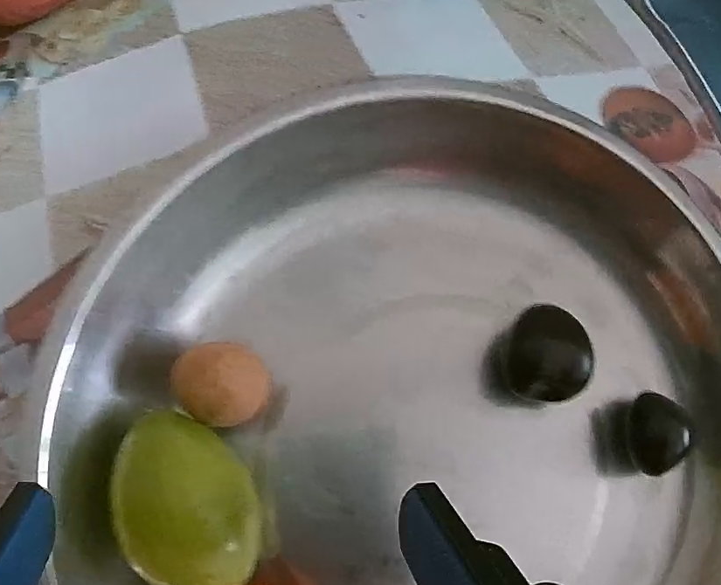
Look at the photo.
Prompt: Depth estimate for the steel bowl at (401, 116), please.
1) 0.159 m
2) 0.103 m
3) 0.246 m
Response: 1)

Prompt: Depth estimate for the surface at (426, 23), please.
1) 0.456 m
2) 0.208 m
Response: 2)

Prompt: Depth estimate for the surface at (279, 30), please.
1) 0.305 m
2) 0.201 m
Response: 2)

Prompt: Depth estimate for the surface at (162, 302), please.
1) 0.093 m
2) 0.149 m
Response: 2)

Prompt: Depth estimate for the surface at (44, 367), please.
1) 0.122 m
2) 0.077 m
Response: 1)

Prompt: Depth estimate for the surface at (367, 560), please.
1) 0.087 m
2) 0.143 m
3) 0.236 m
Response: 2)

